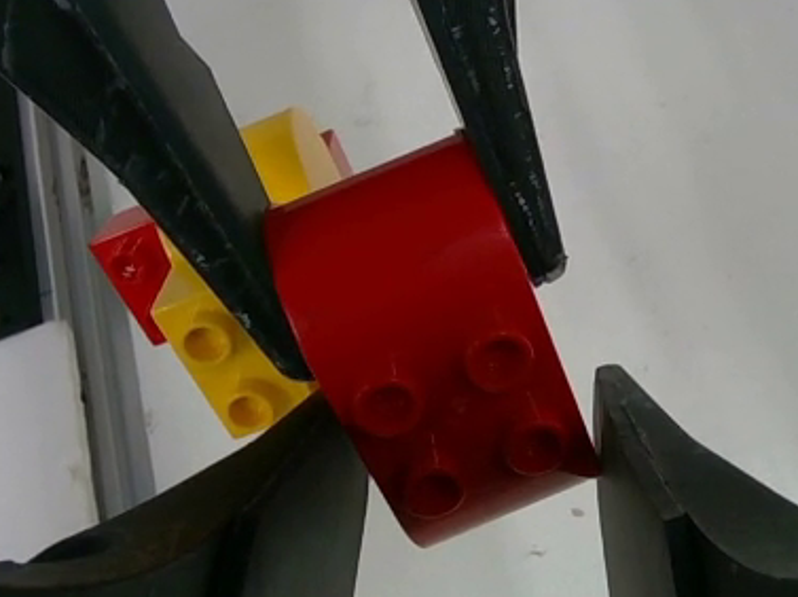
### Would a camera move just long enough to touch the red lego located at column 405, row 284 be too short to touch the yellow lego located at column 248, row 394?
yes

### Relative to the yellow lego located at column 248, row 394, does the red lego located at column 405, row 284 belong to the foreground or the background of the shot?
the foreground

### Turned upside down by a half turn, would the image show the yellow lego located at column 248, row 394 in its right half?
yes

